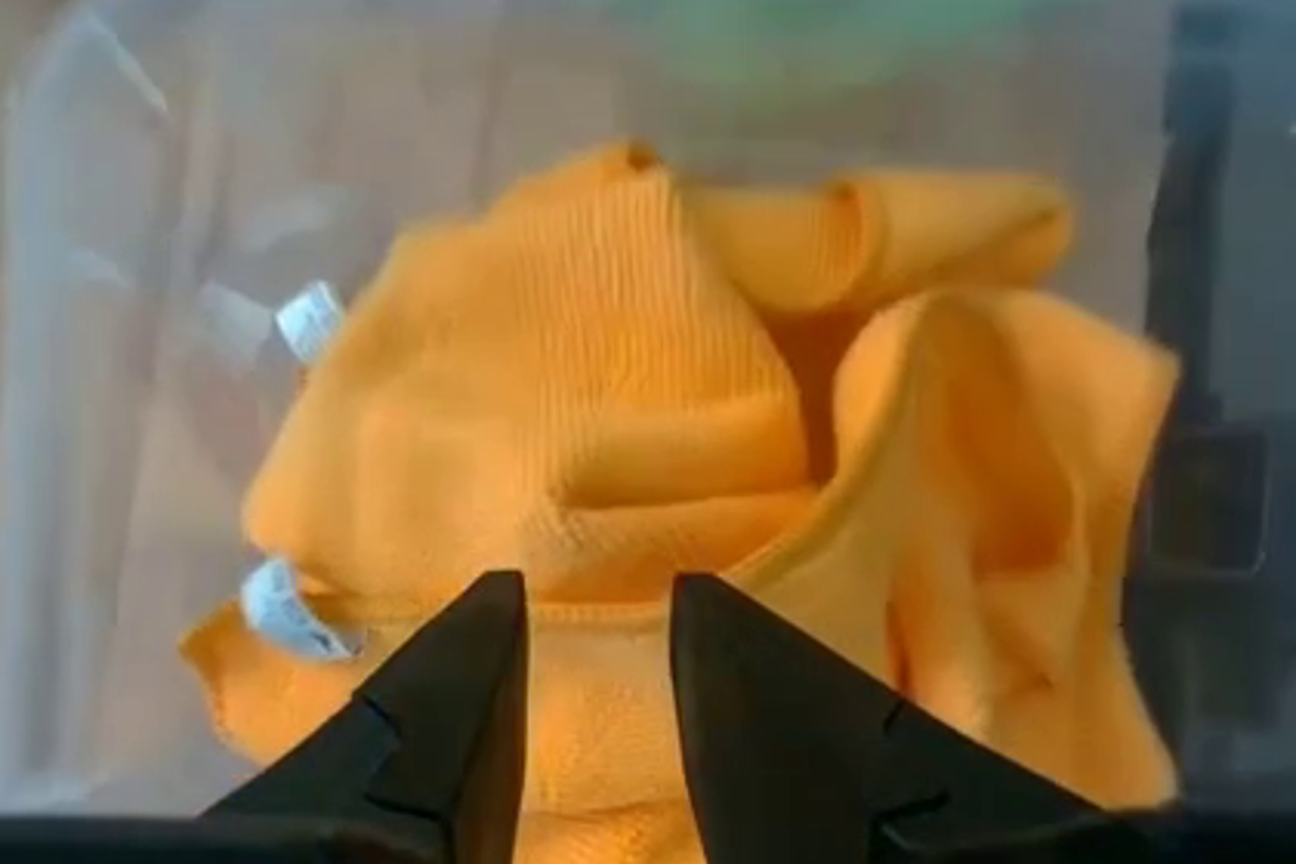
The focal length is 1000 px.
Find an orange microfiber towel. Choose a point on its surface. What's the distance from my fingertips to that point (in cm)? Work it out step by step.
Where the fingertips would meet: at (612, 624), depth ≈ 11.0 cm
Orange microfiber towel: at (658, 378), depth ≈ 17.8 cm
Ahead = object depth − fingertip depth = 17.8 − 11.0 = 6.8 cm
Right of the fingertips ≈ 1.5 cm
Down from the fingertips ≈ -3.2 cm
Total distance = √(ahead² + right² + down²) = √(6.8² + 1.5² + (-3.2)²) = 7.7 cm
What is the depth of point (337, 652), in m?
0.19
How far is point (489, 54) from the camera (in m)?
0.32
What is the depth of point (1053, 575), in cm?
19.8
